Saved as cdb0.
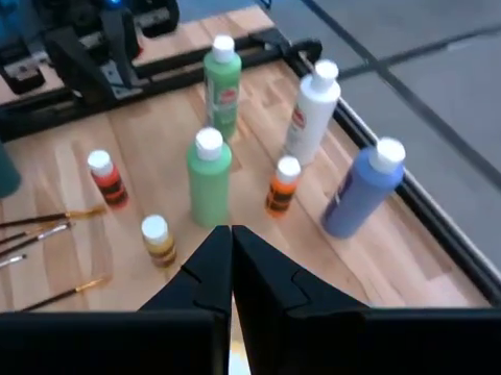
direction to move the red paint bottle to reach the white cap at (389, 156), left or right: right
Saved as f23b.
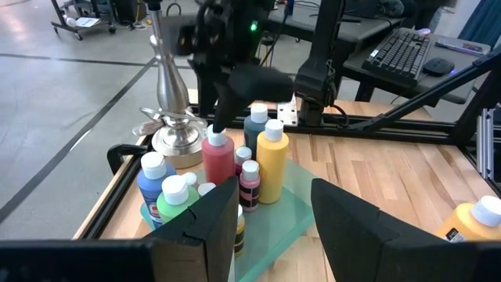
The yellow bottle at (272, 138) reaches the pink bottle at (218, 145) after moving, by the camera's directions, 0.08 meters to the left, 0.01 meters down and 0.01 meters back.
